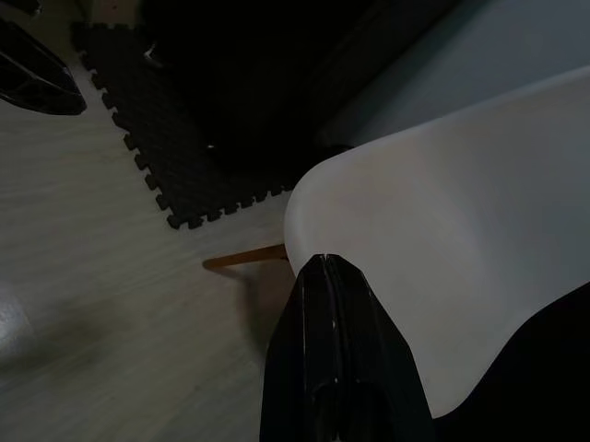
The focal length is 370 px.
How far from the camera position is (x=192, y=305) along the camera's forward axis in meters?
0.803

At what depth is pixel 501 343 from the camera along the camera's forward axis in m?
0.635

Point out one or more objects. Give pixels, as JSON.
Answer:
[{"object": "white chair", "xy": [442, 239]}]

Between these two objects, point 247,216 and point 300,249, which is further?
point 247,216

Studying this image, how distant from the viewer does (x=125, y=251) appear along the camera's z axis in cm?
78.0

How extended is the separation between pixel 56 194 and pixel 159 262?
0.818 ft

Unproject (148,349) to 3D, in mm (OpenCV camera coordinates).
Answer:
(-290, 266, 738)

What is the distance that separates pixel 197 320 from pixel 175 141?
0.427 m

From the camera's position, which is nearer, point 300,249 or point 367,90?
point 300,249

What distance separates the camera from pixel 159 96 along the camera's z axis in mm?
912

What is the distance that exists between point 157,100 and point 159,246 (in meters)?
0.362

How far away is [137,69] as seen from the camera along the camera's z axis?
35.45 inches

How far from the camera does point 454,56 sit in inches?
32.53

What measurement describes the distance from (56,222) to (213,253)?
1.063 ft

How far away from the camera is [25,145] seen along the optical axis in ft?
2.500

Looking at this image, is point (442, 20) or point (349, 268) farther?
point (442, 20)

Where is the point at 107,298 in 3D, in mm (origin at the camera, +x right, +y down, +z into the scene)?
(-372, 165, 737)

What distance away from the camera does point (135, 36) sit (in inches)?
36.24
